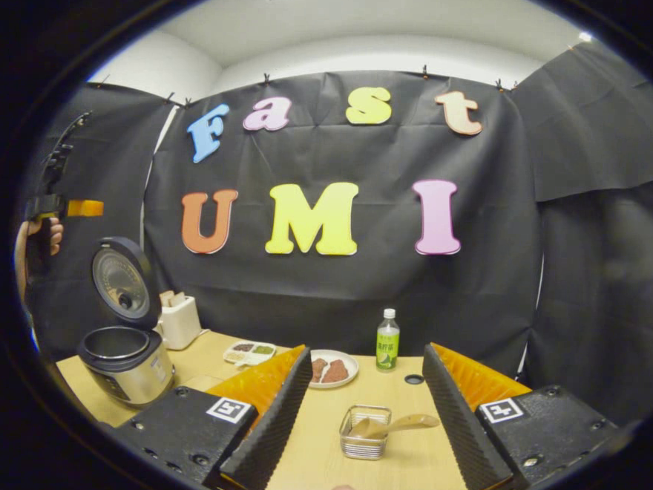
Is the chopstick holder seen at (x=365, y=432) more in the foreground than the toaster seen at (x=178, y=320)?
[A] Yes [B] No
[A] Yes
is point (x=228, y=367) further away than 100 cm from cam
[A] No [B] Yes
[A] No
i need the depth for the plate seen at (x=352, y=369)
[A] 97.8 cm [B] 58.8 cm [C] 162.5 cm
[B] 58.8 cm
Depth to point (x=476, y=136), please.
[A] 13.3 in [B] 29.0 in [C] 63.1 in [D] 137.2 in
[B] 29.0 in
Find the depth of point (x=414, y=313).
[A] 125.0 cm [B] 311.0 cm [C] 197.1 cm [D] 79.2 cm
[D] 79.2 cm
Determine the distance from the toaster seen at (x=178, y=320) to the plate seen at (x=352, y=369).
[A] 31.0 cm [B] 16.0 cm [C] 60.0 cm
[C] 60.0 cm
